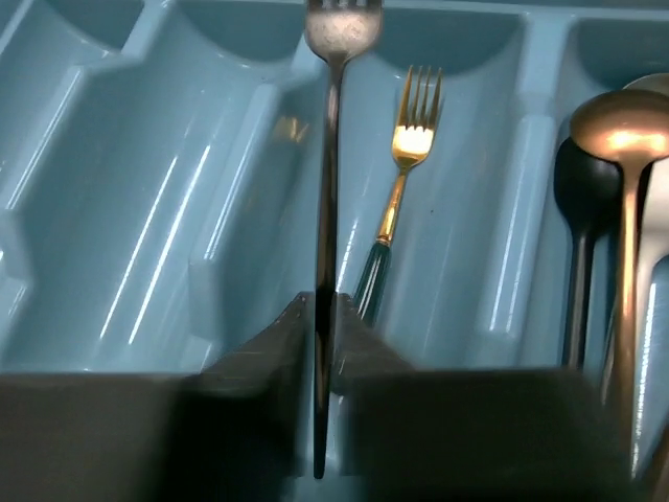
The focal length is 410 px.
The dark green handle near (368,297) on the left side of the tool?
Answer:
no
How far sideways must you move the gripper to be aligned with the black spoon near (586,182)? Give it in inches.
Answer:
right by 4.9 inches
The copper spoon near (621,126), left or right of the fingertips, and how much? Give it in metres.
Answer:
right by 0.137 metres
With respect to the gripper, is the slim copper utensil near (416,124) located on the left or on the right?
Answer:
right
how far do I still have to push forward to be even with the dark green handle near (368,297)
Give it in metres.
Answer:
0.038 metres
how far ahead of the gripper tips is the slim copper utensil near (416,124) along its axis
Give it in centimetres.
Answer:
12.9 centimetres
